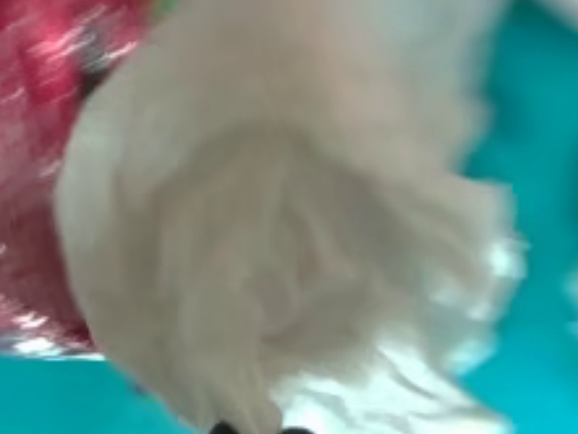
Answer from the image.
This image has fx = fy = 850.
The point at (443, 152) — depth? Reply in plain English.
Depth: 11.5 centimeters.

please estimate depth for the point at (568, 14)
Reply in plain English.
The point at (568, 14) sits about 12.8 centimeters away.

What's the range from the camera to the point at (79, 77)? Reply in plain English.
The depth is 11.8 centimeters.

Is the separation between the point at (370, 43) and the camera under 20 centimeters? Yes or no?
yes

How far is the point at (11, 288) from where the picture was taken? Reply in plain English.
Looks like 12.4 centimeters.

